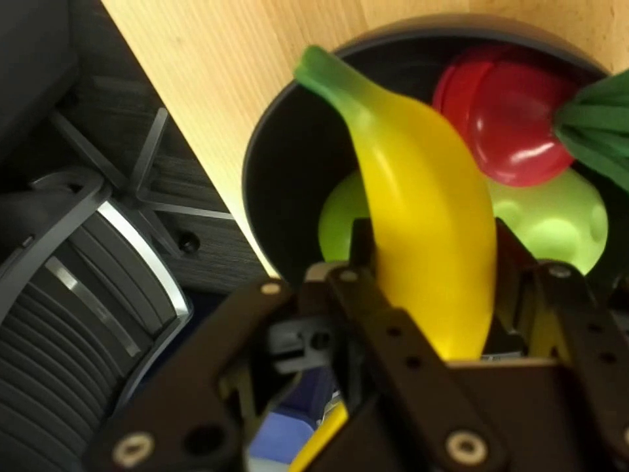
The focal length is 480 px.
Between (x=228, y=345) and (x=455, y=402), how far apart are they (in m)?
0.048

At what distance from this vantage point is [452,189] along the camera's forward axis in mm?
136

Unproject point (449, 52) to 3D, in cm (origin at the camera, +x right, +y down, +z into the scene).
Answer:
(5.9, -7.9, 20.4)

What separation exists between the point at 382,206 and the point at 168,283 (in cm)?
117.5

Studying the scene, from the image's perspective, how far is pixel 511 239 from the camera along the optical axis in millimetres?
146

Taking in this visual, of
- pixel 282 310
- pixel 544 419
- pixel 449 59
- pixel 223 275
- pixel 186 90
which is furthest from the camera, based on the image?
pixel 223 275

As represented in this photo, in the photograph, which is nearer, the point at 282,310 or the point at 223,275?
the point at 282,310

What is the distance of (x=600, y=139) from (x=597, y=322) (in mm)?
84

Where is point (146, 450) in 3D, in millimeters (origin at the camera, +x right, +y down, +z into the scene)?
(-25, 33, 76)

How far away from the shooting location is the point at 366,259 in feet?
0.462

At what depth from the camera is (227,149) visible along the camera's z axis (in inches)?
12.56

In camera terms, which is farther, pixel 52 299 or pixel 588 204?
pixel 52 299

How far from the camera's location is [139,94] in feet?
4.619

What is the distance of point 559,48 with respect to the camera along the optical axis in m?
0.149

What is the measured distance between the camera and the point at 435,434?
68 mm

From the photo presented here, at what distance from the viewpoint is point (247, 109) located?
294 mm

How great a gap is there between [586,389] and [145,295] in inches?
48.97
